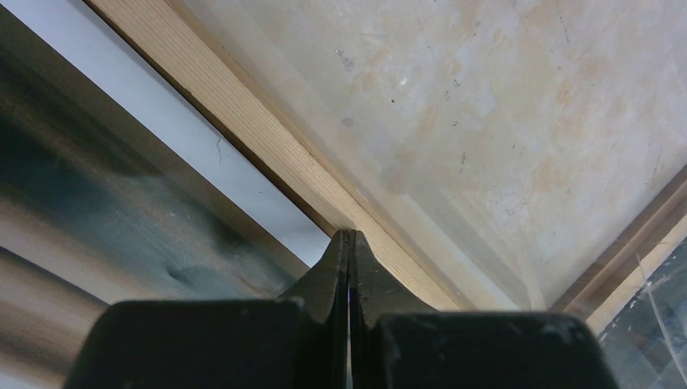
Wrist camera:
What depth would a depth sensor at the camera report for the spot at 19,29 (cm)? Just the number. 10.7
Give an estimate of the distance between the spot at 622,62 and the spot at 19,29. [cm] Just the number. 28.2
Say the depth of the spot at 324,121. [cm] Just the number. 15.1
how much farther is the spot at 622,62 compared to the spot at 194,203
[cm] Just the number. 6.5
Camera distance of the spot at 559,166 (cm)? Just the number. 21.2
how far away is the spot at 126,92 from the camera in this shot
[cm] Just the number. 12.1
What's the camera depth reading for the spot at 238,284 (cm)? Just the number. 15.7
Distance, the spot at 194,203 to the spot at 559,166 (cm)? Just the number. 20.4
